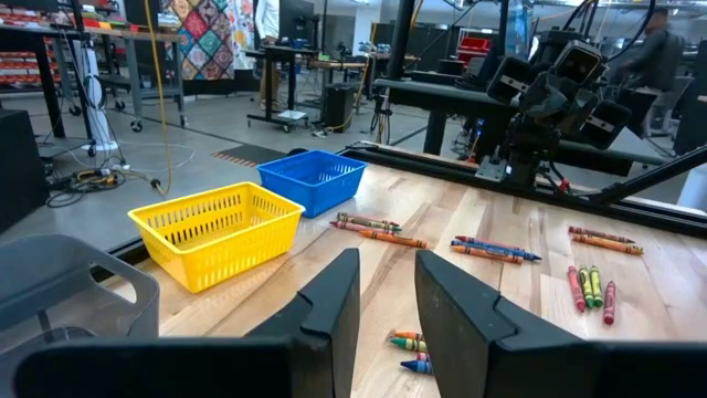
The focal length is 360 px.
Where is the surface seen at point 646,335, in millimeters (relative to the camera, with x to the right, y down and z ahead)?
(291, 134, 355)

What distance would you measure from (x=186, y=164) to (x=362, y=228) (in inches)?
116.95

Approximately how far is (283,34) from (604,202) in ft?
14.024

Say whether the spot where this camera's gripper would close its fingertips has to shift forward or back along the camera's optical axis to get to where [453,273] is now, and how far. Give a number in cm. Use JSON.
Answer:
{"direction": "back", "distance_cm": 2.3}

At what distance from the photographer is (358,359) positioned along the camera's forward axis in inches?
11.56

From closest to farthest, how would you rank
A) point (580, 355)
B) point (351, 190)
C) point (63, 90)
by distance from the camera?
point (580, 355), point (351, 190), point (63, 90)

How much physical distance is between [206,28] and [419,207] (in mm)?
5935

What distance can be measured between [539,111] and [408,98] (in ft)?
2.179

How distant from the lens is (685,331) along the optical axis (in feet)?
1.200

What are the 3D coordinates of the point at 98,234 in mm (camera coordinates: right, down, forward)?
(-1411, 178, 1940)

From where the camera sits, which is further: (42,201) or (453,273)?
(42,201)

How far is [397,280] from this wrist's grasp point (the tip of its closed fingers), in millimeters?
302

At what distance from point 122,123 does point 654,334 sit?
480.4cm

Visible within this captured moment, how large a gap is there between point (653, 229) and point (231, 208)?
2.252 ft

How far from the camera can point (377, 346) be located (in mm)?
308

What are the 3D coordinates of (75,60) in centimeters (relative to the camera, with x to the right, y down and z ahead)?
(-216.9, -109.6, 273.2)

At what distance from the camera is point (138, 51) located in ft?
12.136

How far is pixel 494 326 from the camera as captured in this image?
62 millimetres

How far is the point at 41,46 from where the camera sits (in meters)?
2.525

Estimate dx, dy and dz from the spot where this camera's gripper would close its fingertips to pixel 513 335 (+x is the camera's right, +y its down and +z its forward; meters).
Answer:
(0.016, 0.003, -0.051)

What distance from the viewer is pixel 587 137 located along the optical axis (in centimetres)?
50.8

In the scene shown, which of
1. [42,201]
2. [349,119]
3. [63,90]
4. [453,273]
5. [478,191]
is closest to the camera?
[453,273]

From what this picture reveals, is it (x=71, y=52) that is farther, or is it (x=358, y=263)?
(x=71, y=52)

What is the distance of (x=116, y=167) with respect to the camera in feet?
9.138

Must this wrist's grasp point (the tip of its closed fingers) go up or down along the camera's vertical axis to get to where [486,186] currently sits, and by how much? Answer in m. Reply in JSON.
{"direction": "up", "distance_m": 0.051}

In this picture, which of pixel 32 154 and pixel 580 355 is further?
pixel 32 154

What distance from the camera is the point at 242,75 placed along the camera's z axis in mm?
5922
